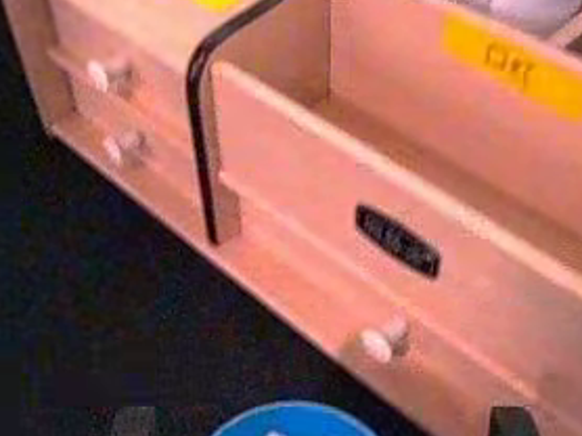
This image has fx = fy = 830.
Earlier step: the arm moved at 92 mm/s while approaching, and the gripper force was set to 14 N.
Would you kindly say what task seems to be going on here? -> The gripper seems to be working near a wooden organizer with drawers, perhaps to handle an item or a drawer, though the exact task isn't clear.
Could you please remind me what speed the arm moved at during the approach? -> The arm moved at 92 mm/s during the approach.
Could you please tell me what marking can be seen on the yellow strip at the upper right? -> It has dark handwritten characters on it.
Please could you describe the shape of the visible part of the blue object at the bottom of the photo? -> Its visible part has a rounded, curved edge, like the top of a circle.
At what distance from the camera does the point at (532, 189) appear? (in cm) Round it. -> ~27 centimeters
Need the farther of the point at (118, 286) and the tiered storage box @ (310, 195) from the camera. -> the point at (118, 286)
